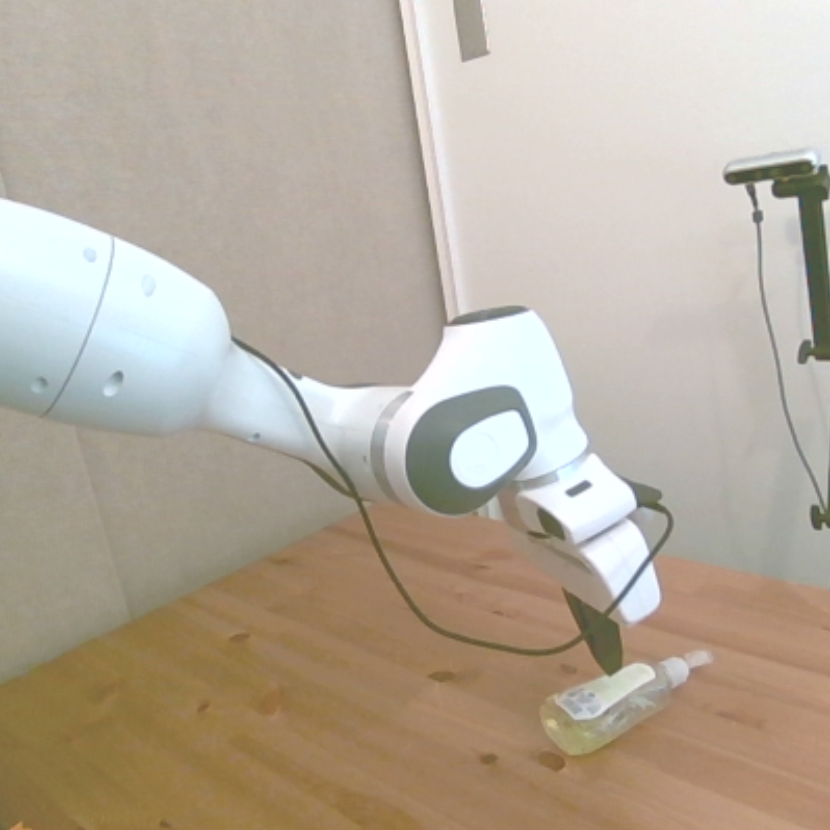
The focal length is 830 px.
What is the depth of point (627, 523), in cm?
63.1
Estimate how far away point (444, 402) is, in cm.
57.7
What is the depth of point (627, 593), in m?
0.619
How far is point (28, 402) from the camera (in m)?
0.435
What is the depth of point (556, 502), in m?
0.632
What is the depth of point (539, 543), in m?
0.724
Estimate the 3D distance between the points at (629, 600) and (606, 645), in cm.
12.2
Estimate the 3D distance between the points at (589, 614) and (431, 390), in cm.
25.8
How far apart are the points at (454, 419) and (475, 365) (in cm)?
5.3
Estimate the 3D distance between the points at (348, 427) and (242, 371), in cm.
9.3
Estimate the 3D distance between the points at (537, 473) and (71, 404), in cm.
33.0
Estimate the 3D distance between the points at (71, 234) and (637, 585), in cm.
43.9
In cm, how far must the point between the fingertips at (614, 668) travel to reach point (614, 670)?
1.0
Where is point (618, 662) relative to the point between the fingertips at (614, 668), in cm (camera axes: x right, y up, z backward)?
0.2, 0.9, 1.0
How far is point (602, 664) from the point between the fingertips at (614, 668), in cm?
1.7
